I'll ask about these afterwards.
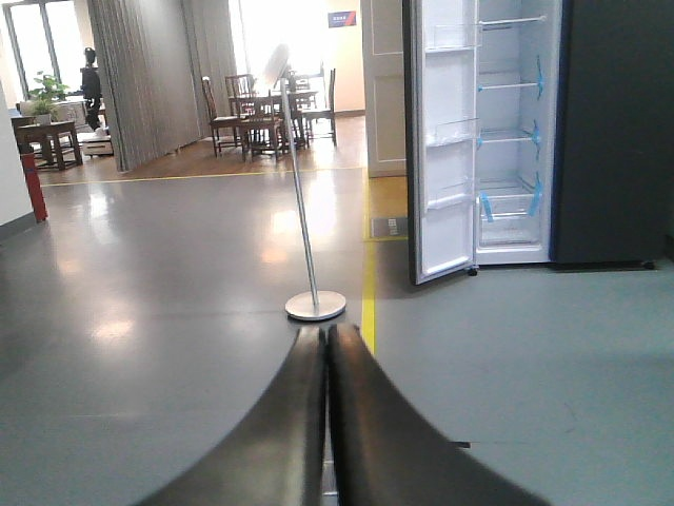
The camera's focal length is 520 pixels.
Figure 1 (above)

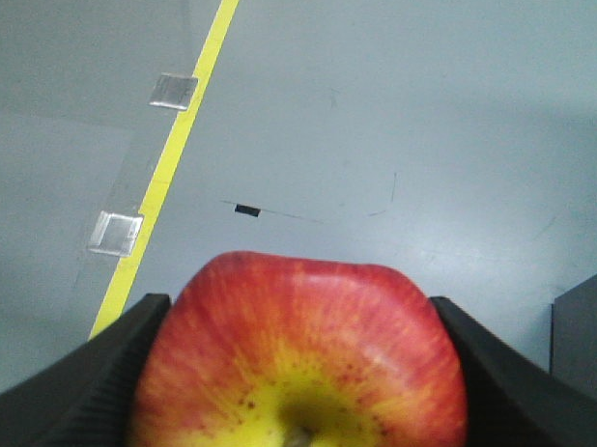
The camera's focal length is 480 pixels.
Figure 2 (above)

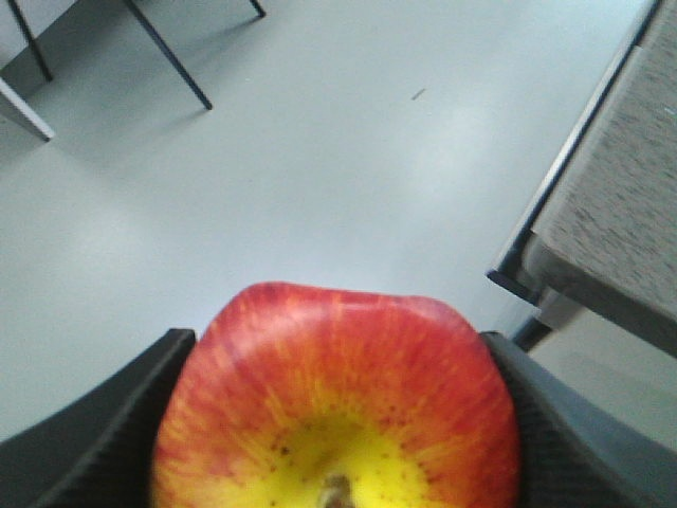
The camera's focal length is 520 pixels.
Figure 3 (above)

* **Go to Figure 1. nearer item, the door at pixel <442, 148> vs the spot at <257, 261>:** The door at pixel <442, 148>
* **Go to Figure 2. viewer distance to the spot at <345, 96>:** 1.31 metres
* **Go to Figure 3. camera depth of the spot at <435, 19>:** 1.46 metres
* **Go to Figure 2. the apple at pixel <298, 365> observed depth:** 0.10 metres
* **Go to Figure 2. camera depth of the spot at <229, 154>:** 1.27 metres
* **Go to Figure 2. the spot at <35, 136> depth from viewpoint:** 1.36 metres
